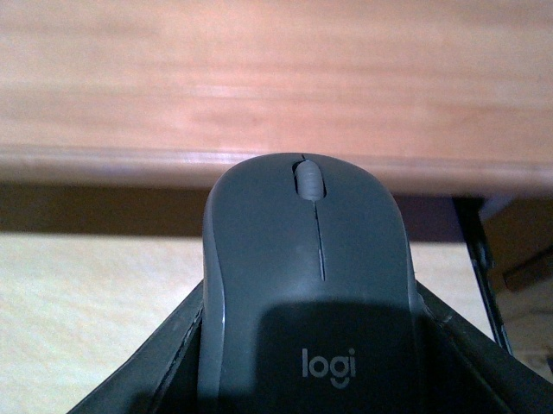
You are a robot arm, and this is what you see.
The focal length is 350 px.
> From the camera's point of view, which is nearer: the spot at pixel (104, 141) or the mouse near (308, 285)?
the mouse near (308, 285)
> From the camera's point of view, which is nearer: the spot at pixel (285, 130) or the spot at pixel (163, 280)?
the spot at pixel (285, 130)
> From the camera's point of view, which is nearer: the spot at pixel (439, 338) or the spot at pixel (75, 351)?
the spot at pixel (439, 338)
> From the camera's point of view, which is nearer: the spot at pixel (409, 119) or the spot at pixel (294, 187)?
the spot at pixel (294, 187)
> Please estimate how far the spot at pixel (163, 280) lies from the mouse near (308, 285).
about 14.5 cm
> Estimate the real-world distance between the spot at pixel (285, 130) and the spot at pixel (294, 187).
about 7.5 cm
